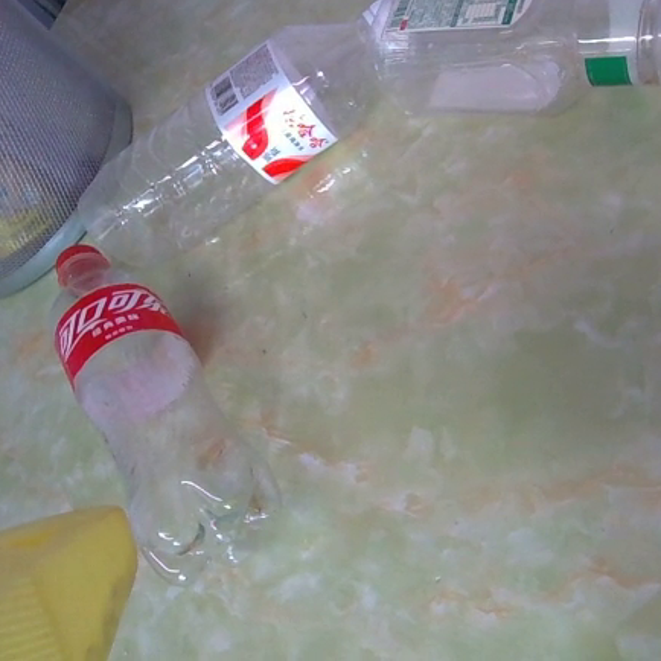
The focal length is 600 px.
If I tell someone standing where the camera is to look right of the red-and-white label at (264, 119) to find the red label at (114, 311), is that correct advice?
no
After the wrist spins the camera half a turn around its viewing axis, where would the red label at (114, 311) be relative to the red-and-white label at (264, 119): left or right?
right
Using top-left origin pixel coordinates, which of the red-and-white label at (264, 119) or the red label at (114, 311) has the minimum vertical coordinate?
the red-and-white label
